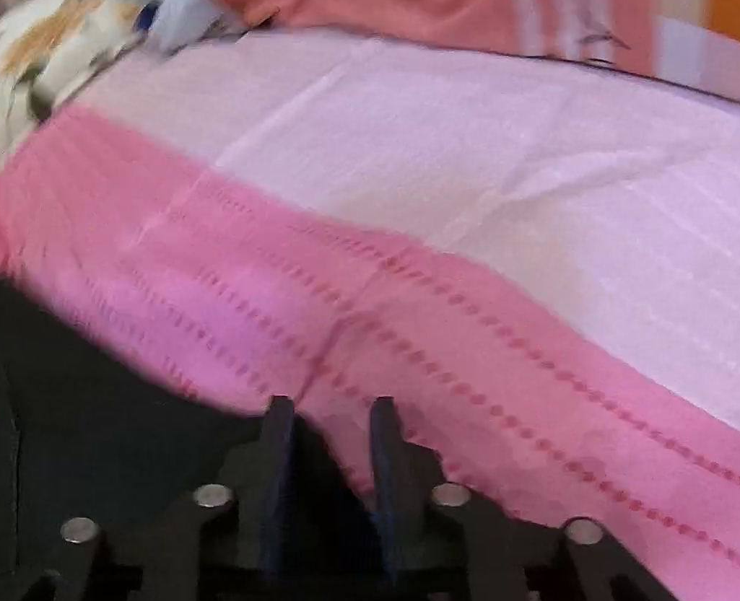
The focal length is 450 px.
Camera-to-point at x=302, y=563 range in meters? No need to be exact. 0.10 metres.
How far is the point at x=400, y=301 from where the picture was taken in meters? No need to be exact. 0.15 metres.
distance from camera to the point at x=188, y=218 in meters? No need to be exact. 0.22 metres.
